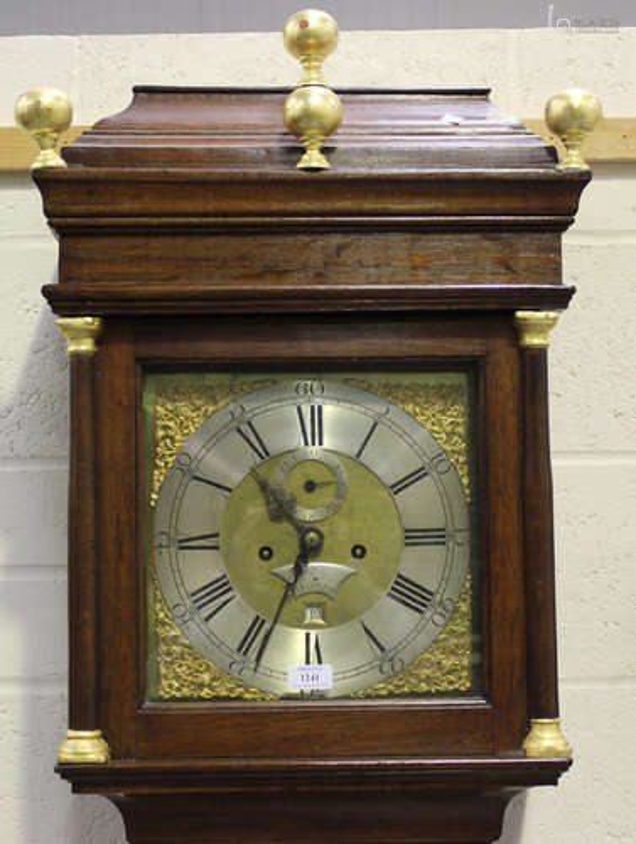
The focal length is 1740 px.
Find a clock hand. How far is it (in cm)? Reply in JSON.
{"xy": [299, 568], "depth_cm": 158.0}
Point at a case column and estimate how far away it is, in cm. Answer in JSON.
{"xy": [81, 551], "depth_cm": 156.0}
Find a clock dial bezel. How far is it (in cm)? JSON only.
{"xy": [284, 441], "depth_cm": 159.0}
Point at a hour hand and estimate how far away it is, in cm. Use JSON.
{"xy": [274, 498], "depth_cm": 158.5}
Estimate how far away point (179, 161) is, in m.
1.568
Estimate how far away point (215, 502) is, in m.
1.585
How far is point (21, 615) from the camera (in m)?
1.798
